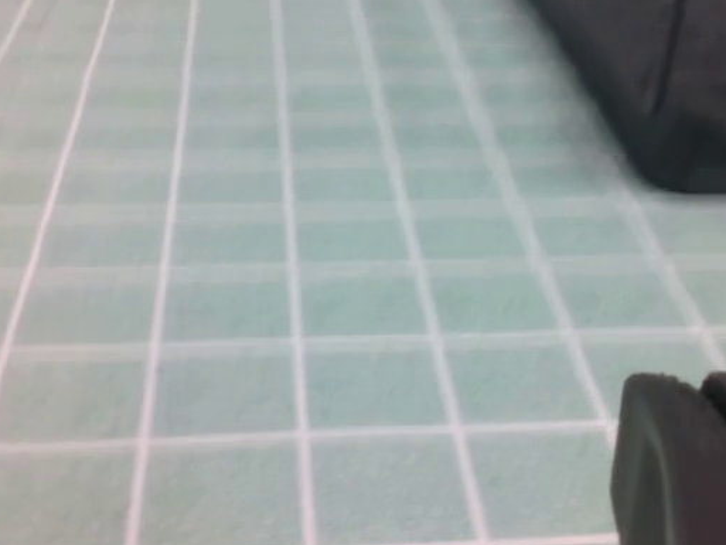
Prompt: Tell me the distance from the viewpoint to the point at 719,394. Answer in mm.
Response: 106mm.

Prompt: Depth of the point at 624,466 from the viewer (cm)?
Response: 11.6cm.

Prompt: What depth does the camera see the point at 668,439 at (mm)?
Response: 94mm.

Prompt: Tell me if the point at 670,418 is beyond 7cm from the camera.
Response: Yes.

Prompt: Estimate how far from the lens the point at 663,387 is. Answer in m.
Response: 0.108m.

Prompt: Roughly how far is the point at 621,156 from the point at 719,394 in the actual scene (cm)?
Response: 32.5cm.

